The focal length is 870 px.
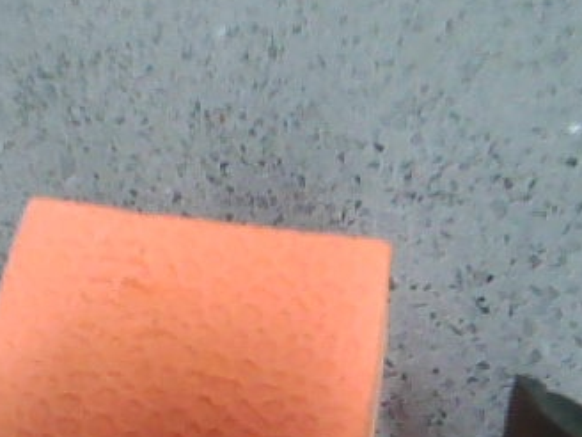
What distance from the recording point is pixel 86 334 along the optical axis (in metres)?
0.130

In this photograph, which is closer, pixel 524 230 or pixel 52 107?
pixel 524 230

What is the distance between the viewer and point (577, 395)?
7.22 inches

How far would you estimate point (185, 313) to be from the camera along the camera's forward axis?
0.131 m

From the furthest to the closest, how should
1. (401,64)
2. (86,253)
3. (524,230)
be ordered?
(401,64) → (524,230) → (86,253)

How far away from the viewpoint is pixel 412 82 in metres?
0.217

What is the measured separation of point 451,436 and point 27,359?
0.092m

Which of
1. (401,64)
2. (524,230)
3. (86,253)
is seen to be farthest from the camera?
(401,64)

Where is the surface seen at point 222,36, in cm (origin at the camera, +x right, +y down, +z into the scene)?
(-1.8, -4.7, 22.8)

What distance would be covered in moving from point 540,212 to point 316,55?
6.6cm

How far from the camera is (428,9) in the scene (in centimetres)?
22.6

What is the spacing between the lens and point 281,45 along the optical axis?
225 millimetres

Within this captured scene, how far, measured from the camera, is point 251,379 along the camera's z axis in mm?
126

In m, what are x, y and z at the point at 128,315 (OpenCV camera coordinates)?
(-0.025, 0.015, 0.131)

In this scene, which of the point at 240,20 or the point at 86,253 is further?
the point at 240,20

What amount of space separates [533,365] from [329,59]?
3.49 inches

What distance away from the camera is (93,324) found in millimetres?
131

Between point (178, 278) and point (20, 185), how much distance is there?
97 mm

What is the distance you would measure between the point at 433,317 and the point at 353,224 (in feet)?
0.091

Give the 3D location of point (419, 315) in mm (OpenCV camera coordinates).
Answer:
(28, 21, 192)

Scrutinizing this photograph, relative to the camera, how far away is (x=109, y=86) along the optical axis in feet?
0.737

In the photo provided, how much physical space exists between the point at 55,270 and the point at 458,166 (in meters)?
0.106
